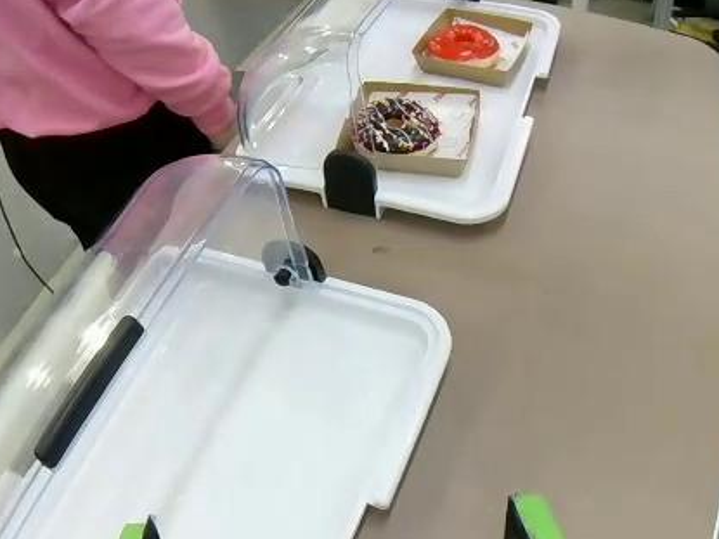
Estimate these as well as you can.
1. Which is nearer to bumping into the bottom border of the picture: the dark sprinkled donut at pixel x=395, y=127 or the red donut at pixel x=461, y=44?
the dark sprinkled donut
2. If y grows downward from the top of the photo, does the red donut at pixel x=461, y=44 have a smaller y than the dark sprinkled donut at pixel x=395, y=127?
yes
